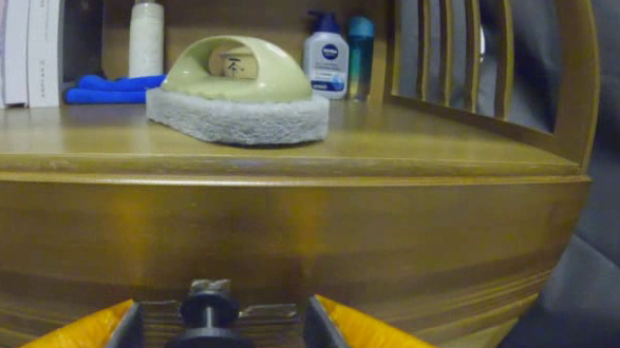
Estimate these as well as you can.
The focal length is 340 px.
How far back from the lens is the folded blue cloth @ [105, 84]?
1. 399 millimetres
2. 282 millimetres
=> 2. 282 millimetres
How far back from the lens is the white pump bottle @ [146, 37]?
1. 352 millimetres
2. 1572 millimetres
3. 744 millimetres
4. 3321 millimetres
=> 1. 352 millimetres
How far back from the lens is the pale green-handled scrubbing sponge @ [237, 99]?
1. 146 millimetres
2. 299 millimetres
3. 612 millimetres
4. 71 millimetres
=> 1. 146 millimetres
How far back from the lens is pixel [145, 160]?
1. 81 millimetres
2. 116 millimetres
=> 2. 116 millimetres
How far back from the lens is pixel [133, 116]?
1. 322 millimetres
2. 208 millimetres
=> 2. 208 millimetres
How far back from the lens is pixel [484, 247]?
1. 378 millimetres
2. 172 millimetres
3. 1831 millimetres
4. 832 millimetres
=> 2. 172 millimetres
